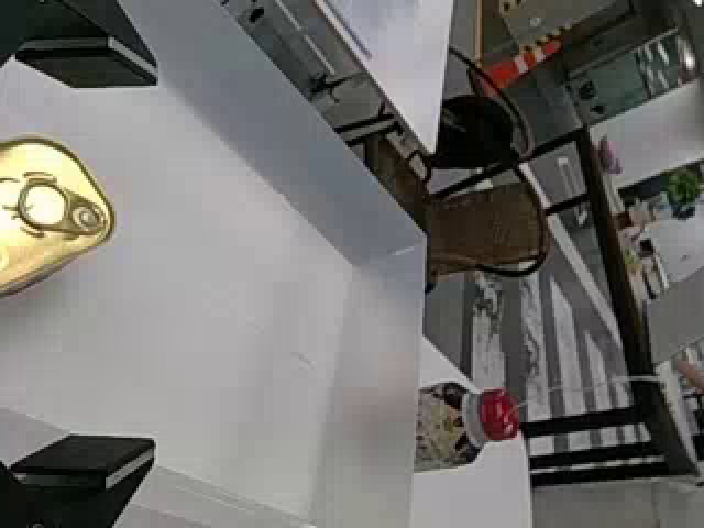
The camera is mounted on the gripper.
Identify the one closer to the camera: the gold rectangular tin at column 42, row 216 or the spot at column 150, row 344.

The gold rectangular tin at column 42, row 216.

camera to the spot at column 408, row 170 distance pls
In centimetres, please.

About 162.5 centimetres.

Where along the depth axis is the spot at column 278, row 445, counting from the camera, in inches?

About 13.3 inches.

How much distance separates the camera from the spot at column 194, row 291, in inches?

About 12.9 inches.

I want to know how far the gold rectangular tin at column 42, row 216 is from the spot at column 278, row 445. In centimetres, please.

About 21.0 centimetres.

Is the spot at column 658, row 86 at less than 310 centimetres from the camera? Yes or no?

No.

